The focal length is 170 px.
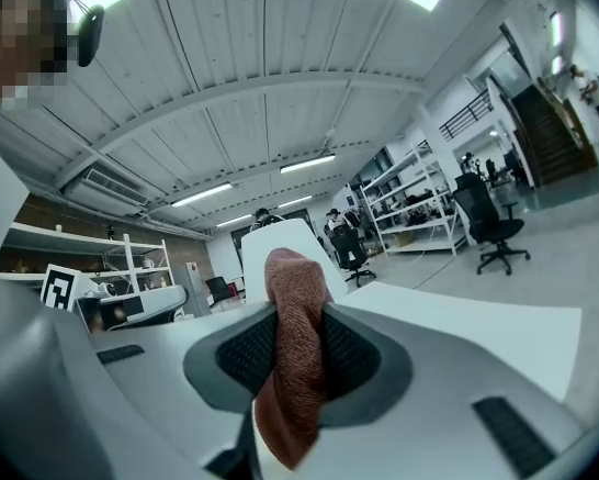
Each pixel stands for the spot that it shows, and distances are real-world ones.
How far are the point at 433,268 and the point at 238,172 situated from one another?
3929mm

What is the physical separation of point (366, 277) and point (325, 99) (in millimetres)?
3152

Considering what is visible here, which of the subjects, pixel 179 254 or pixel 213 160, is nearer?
pixel 213 160

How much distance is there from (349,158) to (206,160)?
347.8cm

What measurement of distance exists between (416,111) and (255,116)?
280.6 cm

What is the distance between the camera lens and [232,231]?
4.933 meters

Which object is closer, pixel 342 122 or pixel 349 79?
pixel 349 79

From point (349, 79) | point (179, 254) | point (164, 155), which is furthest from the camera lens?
point (179, 254)

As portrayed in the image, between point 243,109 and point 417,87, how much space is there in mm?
2688

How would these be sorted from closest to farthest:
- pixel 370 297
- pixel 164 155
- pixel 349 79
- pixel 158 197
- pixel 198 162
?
pixel 370 297
pixel 349 79
pixel 164 155
pixel 198 162
pixel 158 197

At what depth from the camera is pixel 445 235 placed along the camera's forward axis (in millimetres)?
2648

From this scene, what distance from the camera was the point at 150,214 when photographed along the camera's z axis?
325.0 centimetres

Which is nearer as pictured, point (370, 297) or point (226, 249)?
point (370, 297)

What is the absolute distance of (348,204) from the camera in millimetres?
5331

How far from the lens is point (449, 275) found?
172.3cm

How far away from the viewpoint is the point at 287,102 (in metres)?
1.817

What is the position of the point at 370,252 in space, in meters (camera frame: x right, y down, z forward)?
(2.021, 0.366, 4.544)

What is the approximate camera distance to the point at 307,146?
3081mm

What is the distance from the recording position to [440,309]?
392mm

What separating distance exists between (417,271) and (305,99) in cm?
308.9

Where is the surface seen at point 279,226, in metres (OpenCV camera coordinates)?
(-0.039, -0.025, 0.312)

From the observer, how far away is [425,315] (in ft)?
1.329

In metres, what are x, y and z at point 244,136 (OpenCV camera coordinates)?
(-0.874, -1.594, 2.227)
